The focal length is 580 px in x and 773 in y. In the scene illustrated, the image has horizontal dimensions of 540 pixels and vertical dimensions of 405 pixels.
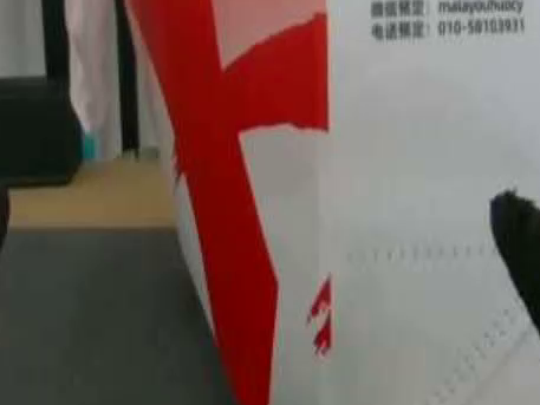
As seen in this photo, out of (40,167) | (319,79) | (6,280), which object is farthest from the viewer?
(40,167)

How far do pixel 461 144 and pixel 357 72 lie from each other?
1.76 inches

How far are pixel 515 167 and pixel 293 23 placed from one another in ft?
0.30

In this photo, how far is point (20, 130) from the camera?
67.4 centimetres

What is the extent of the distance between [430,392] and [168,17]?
0.509 feet

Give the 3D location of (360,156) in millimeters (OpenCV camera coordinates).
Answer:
(32, -13, 216)

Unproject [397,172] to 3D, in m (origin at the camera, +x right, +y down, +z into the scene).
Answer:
(0.046, -0.008, 0.219)

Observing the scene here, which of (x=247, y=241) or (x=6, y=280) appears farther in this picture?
(x=6, y=280)

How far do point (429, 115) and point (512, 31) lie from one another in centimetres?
3.7

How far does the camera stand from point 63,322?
42.5 cm

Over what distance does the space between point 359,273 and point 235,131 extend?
6.2 centimetres

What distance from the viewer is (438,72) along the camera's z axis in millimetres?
216

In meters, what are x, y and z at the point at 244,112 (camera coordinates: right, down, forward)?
(-0.011, -0.026, 0.222)

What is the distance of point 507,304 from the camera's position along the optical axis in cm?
24.0

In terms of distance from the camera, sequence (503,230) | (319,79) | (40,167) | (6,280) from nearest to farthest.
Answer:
(503,230) < (319,79) < (6,280) < (40,167)

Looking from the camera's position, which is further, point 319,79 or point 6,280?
point 6,280

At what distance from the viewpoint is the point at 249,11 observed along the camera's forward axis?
0.21m

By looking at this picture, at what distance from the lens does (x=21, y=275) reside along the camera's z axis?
487mm

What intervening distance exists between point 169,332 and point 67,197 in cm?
30.3

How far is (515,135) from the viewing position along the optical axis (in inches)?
8.89

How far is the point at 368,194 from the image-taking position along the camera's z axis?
219mm

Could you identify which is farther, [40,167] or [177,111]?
[40,167]

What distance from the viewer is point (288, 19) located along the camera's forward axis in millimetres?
209
